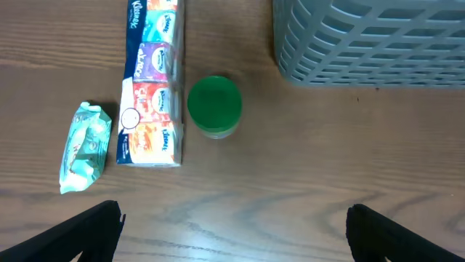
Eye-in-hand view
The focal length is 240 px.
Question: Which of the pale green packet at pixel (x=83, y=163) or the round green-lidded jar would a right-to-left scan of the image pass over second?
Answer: The pale green packet.

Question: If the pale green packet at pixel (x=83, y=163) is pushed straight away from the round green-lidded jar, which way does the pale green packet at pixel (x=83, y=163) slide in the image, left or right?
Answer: Left.

